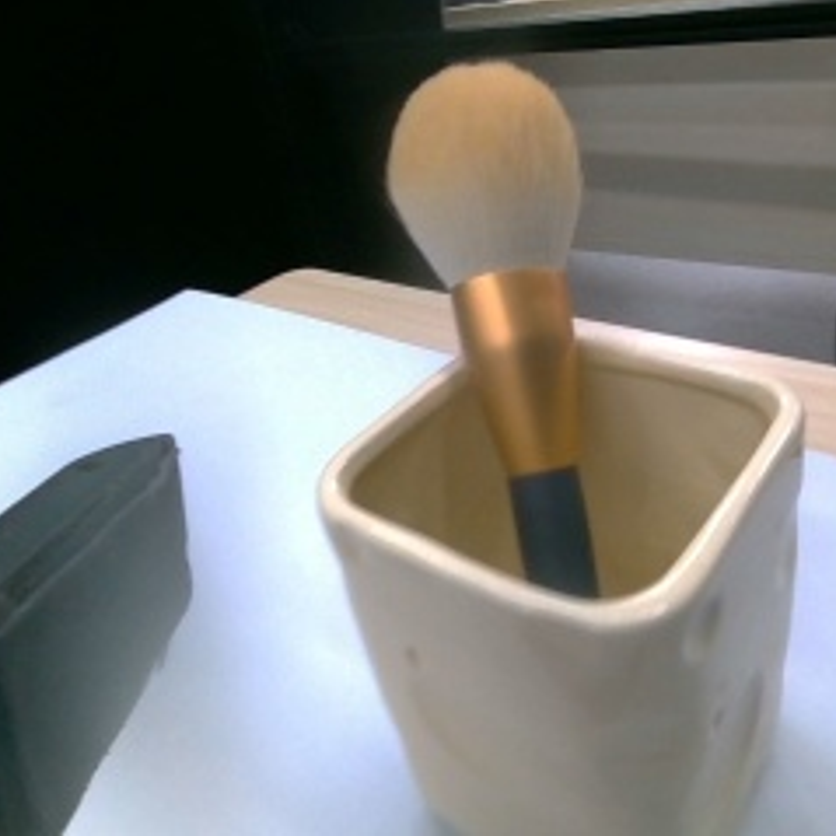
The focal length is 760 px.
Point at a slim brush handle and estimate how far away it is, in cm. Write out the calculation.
Pixel: (547, 501)
Endpoints: (519, 542), (584, 531)
Apparent size = √((584 - 519)² + (542 - 531)²) = 66 px
Physical size ≈ 1.5 cm
Distance = focal length · physical size / apparent size = 760 · 1.5 / 66 = 17.3 cm
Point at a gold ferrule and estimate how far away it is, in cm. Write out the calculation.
Pixel: (512, 302)
Endpoints: (507, 271), (535, 472)
Apparent size = √((535 - 507)² + (472 - 271)²) = 203 px
Physical size ≈ 4.5 cm
Distance = focal length · physical size / apparent size = 760 · 4.5 / 203 = 16.8 cm
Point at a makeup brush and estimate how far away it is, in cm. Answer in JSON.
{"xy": [480, 162], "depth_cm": 16.2}
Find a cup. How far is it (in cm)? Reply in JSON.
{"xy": [585, 708], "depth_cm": 12.4}
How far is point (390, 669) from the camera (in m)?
0.163
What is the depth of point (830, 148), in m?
1.211
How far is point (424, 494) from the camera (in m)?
0.183
